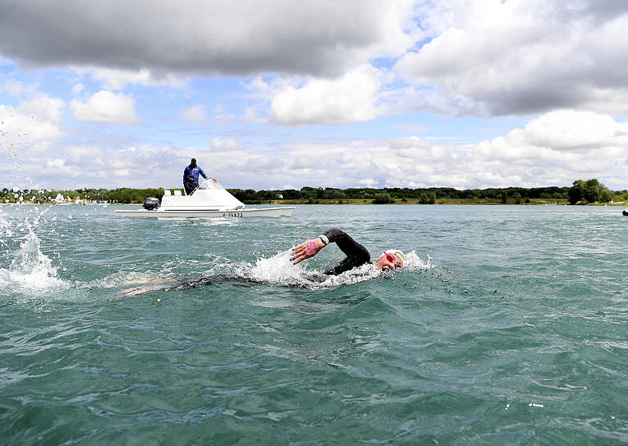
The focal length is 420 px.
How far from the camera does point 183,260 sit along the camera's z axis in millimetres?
12172

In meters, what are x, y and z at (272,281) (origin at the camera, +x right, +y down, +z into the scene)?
(-0.85, 1.20, 8.53)

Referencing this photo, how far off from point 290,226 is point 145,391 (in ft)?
74.3

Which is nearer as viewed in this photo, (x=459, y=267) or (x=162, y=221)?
(x=459, y=267)

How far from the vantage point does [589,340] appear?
497 centimetres

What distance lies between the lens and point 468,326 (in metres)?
5.54

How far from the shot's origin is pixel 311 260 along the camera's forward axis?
499 inches

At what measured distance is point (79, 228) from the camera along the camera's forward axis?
24625 millimetres

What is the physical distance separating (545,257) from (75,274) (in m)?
12.8

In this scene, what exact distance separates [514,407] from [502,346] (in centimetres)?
149

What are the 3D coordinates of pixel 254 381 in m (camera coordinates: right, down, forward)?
(-0.55, 1.47, 3.84)

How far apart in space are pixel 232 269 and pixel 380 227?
59.8 ft

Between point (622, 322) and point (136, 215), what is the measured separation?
32231 millimetres

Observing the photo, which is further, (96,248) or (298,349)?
(96,248)

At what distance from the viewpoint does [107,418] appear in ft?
10.5

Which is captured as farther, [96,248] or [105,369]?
[96,248]

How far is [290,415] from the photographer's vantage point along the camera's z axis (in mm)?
3256

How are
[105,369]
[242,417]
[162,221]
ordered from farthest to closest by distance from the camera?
1. [162,221]
2. [105,369]
3. [242,417]

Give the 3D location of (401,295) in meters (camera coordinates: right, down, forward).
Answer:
(1.55, 1.29, 7.43)

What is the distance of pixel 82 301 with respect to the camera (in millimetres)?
6906

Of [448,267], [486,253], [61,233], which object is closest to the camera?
[448,267]

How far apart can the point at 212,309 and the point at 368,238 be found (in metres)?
14.0

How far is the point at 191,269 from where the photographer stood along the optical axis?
424 inches
